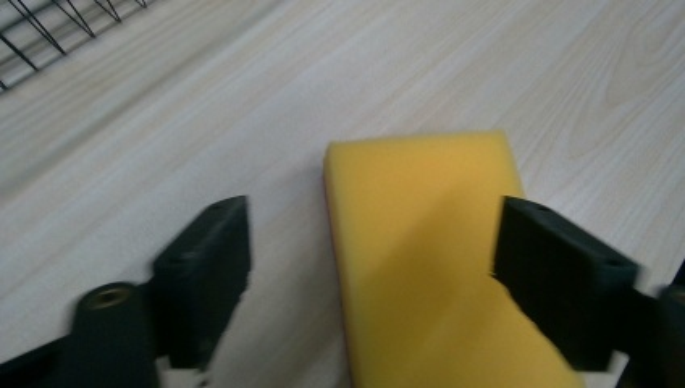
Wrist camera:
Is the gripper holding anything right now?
The jaws are open on either side of a yellow block, and it doesn't look gripped.

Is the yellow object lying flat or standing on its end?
It appears to be lying flat on the surface.

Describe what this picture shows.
Two dark gripper jaws reach over a yellow, sponge-like block on a pale wood-grain surface, with part of a black wire grid in the top left corner.

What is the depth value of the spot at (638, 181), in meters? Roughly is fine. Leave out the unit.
0.18

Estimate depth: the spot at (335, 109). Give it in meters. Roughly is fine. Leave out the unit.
0.16

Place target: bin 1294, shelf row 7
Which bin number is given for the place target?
Bin 1294

